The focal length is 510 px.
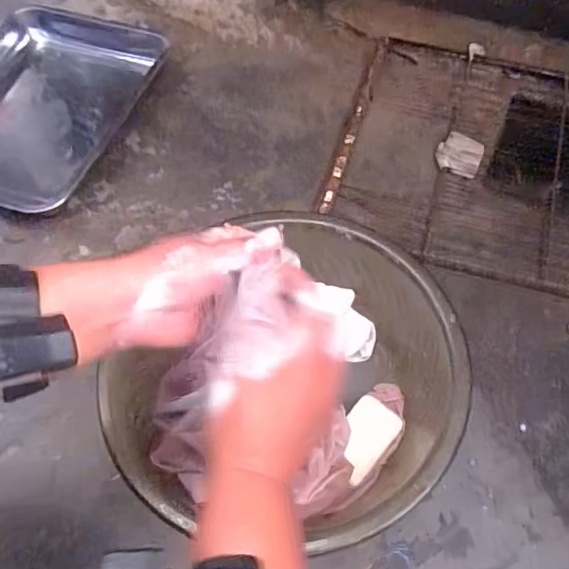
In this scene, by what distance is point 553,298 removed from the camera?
2.100ft

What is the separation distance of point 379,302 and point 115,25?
65.1 centimetres

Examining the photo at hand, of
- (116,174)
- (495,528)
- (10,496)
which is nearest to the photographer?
(495,528)

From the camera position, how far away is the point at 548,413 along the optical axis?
559mm

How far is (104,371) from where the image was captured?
494 millimetres

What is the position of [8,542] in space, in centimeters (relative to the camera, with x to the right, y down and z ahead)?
(-27.7, 26.3, 52.0)

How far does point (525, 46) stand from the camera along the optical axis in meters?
0.864

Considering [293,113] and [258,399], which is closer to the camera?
[258,399]

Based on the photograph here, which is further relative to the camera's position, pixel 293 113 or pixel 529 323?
pixel 293 113

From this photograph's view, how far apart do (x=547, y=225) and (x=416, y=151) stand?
21.7cm

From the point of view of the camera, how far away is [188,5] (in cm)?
96.8

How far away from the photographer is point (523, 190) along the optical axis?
0.739 meters

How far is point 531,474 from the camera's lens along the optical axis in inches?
20.66

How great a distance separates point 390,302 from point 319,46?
21.56 inches

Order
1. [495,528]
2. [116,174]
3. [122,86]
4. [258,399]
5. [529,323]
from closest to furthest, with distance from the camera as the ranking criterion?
[258,399] < [495,528] < [529,323] < [116,174] < [122,86]

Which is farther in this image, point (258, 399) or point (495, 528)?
point (495, 528)

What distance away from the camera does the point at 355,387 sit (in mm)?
591

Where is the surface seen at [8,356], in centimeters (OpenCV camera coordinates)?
(-14.6, 4.0, 28.4)

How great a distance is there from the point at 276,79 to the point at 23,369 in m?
0.713

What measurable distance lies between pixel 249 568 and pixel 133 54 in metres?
0.855

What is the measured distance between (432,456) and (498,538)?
0.158 metres

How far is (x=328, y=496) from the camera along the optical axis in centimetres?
48.1

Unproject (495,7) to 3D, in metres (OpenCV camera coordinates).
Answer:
(0.360, -0.463, 0.889)
